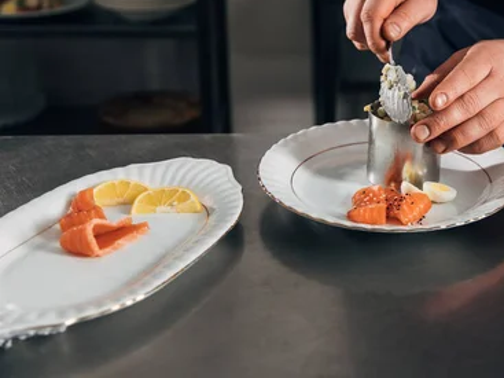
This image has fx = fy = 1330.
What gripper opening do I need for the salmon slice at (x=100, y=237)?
0.03 meters
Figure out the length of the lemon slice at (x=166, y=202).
0.06 meters
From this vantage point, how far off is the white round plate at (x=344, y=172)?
1.39 meters
